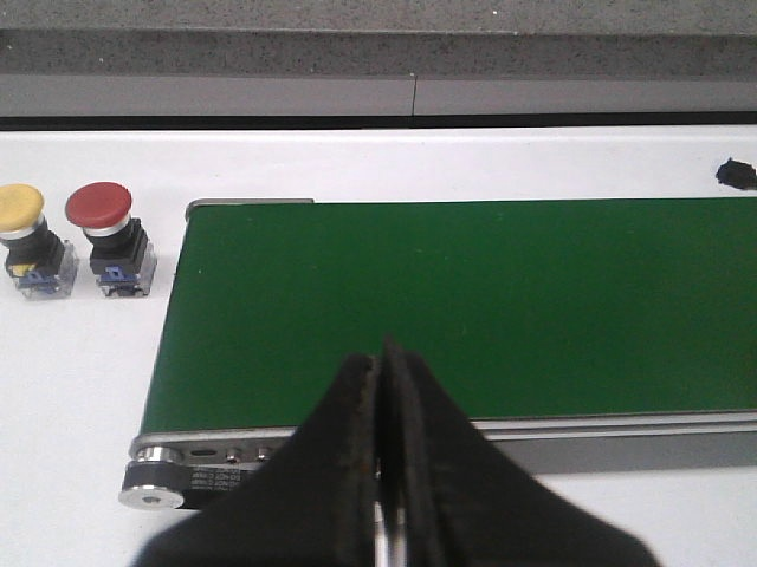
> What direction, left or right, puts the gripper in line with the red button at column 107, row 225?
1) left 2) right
1)
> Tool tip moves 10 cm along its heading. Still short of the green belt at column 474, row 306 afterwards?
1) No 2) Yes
2)
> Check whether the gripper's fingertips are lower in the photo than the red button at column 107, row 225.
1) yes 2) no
1)
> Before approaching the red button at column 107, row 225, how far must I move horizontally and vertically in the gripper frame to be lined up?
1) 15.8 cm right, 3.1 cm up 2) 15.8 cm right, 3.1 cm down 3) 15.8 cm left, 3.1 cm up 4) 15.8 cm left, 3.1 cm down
4)
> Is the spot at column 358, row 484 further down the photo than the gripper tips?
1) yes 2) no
1)
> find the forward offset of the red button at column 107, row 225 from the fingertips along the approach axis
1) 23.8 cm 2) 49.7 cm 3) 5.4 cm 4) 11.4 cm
1)
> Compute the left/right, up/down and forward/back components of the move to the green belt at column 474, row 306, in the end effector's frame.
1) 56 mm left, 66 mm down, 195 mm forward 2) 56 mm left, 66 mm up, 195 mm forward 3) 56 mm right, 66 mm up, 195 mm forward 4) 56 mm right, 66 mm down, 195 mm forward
4)
